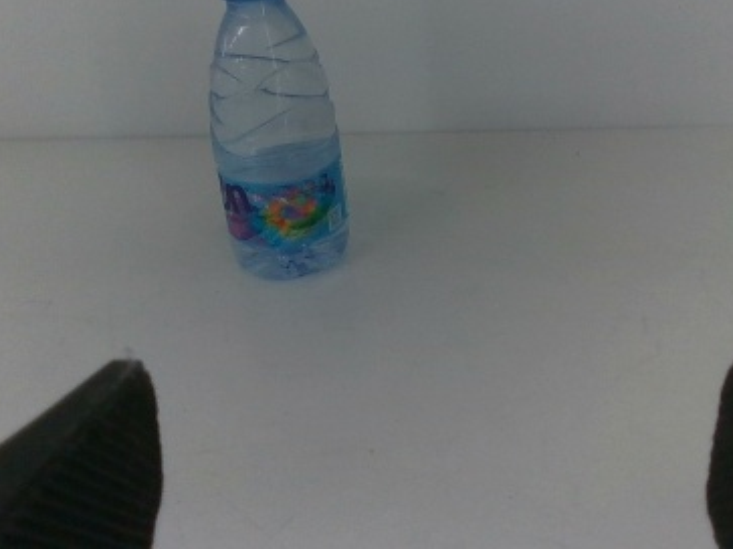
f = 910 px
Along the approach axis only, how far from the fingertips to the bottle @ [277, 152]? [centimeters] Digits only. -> 32.9
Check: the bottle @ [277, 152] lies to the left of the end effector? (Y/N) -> Y
